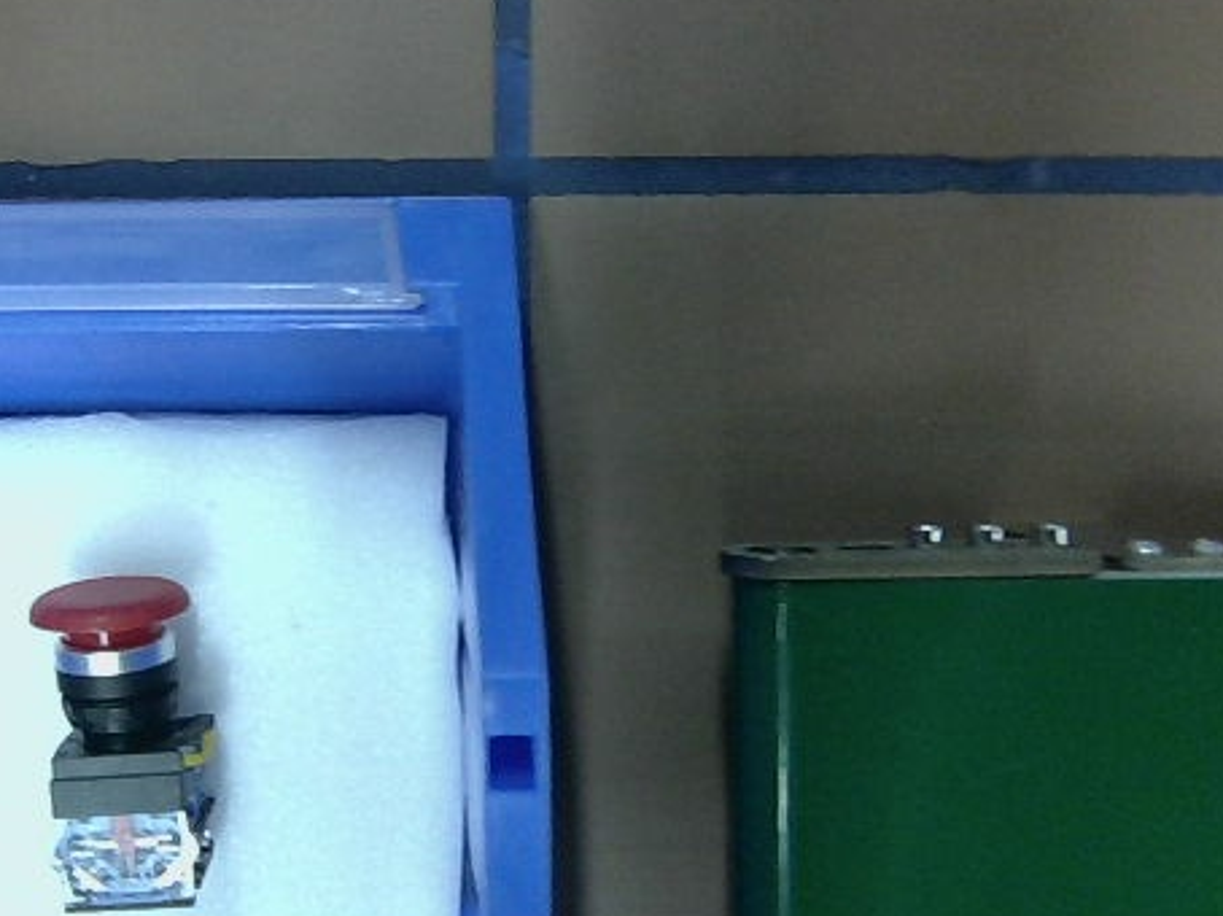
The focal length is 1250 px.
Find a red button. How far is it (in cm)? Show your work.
Pixel: (101, 610)
Edge pixels: (30, 618), (186, 607)
Size in the image = √((186 - 30)² + (618 - 607)²) = 156 px
Actual size ≈ 3.6 cm
Distance = focal length · actual size / size in the image = 1250 · 3.6 / 156 = 28.8 cm
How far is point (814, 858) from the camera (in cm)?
29.3
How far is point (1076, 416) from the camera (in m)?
0.35
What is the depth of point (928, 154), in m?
0.34
